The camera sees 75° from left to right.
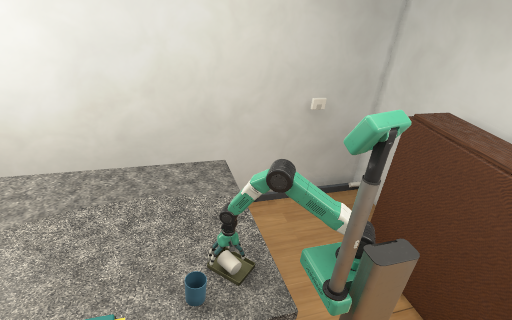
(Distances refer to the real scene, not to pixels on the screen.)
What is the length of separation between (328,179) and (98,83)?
238.4 centimetres

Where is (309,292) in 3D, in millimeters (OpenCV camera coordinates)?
(384, 951, 2409)

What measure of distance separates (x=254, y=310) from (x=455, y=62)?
224.9 cm

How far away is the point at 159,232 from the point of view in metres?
1.695

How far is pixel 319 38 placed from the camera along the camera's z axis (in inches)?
108.36

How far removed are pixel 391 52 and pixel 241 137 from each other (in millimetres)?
1565

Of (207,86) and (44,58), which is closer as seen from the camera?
(44,58)

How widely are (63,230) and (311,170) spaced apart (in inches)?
93.87

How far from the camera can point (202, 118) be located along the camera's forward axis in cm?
278.1

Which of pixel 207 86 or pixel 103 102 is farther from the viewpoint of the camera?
pixel 207 86

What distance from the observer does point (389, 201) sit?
2.530m

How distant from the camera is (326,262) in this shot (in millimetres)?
1307

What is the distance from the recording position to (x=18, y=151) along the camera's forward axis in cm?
244.8

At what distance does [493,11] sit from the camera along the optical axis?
7.106 ft

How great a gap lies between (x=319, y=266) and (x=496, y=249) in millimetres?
1149

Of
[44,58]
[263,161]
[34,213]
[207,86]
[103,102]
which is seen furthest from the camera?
[263,161]

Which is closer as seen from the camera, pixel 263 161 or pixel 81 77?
pixel 81 77

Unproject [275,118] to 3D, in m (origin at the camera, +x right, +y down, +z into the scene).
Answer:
(0.175, -0.372, 3.008)

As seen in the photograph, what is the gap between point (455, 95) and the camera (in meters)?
2.469

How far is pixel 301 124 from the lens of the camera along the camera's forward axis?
3.132 m

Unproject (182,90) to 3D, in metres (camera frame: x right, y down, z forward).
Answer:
(-0.571, -0.540, 2.607)

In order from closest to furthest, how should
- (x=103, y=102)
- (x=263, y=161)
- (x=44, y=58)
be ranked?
(x=44, y=58) → (x=103, y=102) → (x=263, y=161)

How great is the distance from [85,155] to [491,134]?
2.846 meters
